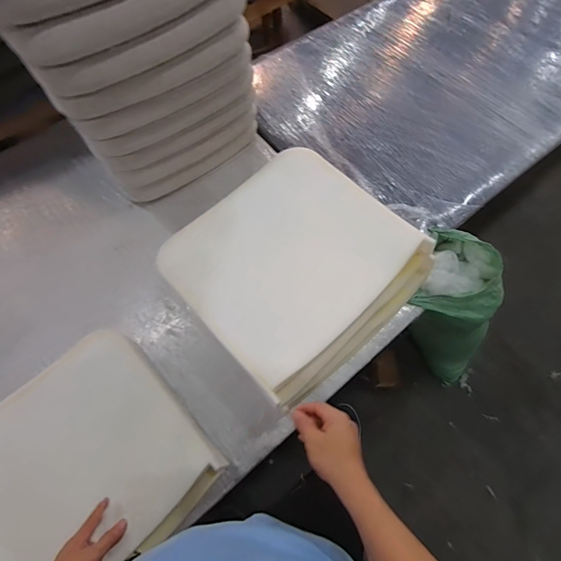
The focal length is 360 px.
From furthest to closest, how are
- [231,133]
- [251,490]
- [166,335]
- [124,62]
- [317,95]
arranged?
[251,490]
[317,95]
[231,133]
[166,335]
[124,62]

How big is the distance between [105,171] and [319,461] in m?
0.971

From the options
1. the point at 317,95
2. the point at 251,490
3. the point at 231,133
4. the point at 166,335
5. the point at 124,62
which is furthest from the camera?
the point at 251,490

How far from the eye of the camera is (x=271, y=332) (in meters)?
0.832

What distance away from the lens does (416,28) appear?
1.355 m

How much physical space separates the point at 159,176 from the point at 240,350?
1.732ft

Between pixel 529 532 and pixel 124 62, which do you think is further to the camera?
pixel 529 532

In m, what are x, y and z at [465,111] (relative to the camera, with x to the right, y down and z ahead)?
(0.594, -0.545, 1.099)

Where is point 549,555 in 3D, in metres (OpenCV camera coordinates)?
(0.924, 0.943, 1.205)

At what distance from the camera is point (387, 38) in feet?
4.371

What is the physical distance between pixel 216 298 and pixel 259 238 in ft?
0.553

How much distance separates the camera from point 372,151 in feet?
3.442

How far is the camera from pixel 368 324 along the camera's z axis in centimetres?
77.4

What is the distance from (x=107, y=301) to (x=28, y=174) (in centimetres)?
53.4

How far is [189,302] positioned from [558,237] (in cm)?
172.7

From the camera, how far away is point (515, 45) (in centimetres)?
124.8

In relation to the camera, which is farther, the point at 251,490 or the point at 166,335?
the point at 251,490

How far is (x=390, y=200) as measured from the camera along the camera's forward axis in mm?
973

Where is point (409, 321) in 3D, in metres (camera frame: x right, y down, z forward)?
(0.319, 0.101, 0.864)

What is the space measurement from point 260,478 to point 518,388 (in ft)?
3.667

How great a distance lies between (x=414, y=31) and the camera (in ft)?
4.409

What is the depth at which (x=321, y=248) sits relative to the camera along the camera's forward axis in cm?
83.0

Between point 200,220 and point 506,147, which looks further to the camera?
point 506,147
